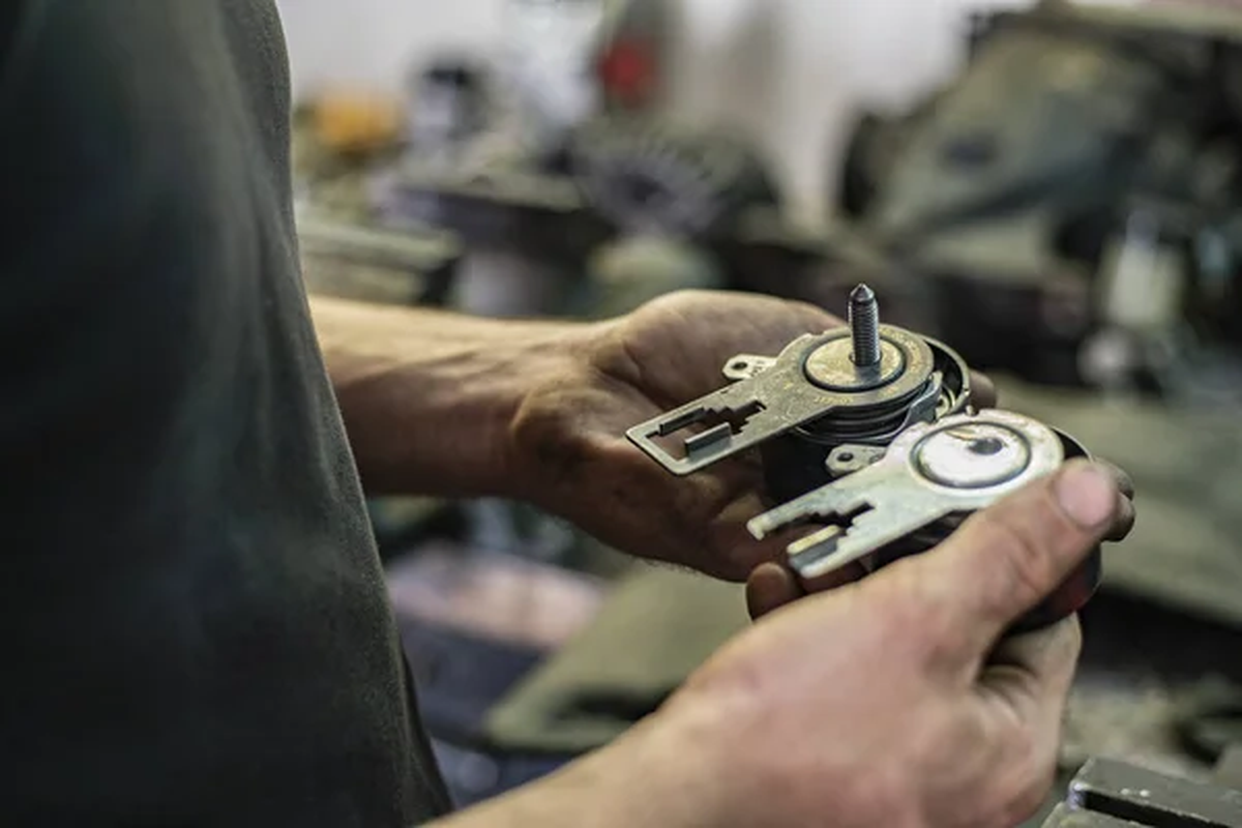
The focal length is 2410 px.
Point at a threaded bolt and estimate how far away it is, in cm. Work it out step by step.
Pixel: (864, 326)
Edges: (862, 284), (868, 367)
Size in the image = √((868 − 862)² + (367 − 284)²) = 83 px
True size ≈ 2.5 cm
Distance from the camera = focal length × true size ÷ size in the image = 2410 × 2.5 ÷ 83 = 72.6 cm
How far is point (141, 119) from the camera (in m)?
0.61
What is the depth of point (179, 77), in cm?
61.9
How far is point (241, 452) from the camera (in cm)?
64.5
